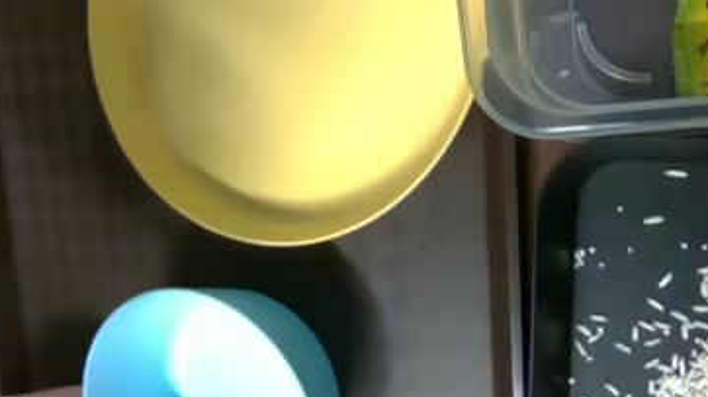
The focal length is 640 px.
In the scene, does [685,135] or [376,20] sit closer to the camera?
[685,135]

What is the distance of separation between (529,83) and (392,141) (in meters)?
0.116

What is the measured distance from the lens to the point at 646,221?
0.744 ft

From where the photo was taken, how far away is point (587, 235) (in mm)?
236

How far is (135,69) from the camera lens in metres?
0.305

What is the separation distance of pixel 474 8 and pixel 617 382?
164mm

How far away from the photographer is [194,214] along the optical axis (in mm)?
288

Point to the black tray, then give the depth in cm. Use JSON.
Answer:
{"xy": [613, 227], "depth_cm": 23.2}

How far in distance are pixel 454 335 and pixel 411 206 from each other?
57 millimetres

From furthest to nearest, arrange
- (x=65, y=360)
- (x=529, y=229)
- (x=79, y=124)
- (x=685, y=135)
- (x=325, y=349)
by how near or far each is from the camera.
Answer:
(x=65, y=360) > (x=79, y=124) > (x=325, y=349) > (x=529, y=229) > (x=685, y=135)

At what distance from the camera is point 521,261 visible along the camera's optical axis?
24.4 centimetres

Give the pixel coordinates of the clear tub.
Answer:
(574, 53)

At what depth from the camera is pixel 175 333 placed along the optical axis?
0.997 feet

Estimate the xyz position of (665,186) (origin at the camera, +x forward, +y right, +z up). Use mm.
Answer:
(223, 111, 4)

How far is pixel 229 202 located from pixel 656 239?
0.591ft

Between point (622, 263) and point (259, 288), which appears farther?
point (259, 288)

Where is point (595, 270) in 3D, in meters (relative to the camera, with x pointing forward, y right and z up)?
(0.236, 0.091, -0.027)

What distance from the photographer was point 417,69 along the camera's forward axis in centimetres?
25.4

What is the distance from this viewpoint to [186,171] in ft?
0.988
